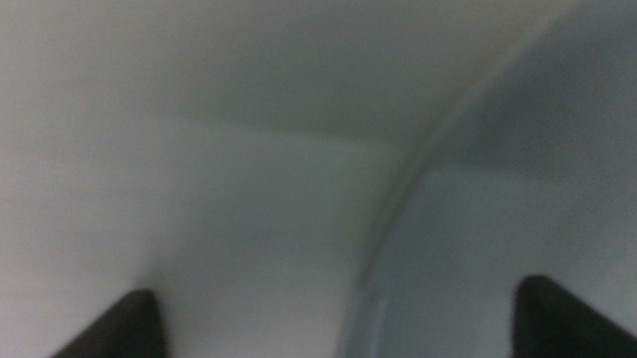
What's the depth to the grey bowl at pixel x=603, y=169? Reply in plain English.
Seen from the camera, the grey bowl at pixel x=603, y=169 lies at a depth of 129 millimeters.
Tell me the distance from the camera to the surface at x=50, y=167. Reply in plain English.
The estimated depth of the surface at x=50, y=167 from the camera is 109 millimeters.
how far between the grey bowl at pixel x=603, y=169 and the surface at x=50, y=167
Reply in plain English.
The surface at x=50, y=167 lies at a distance from the grey bowl at pixel x=603, y=169 of about 105 millimeters.
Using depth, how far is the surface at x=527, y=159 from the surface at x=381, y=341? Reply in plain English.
The distance of the surface at x=527, y=159 from the surface at x=381, y=341 is about 46 millimeters.
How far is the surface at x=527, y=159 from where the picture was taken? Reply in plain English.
Relative to the camera, the surface at x=527, y=159 sits at a depth of 125 millimeters.
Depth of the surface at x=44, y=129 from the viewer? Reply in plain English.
The picture puts the surface at x=44, y=129 at a depth of 108 millimeters.
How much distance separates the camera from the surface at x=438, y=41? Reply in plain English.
Measured from the camera, the surface at x=438, y=41 is 116 millimeters away.
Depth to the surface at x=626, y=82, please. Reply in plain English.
The estimated depth of the surface at x=626, y=82 from the camera is 125 millimeters.
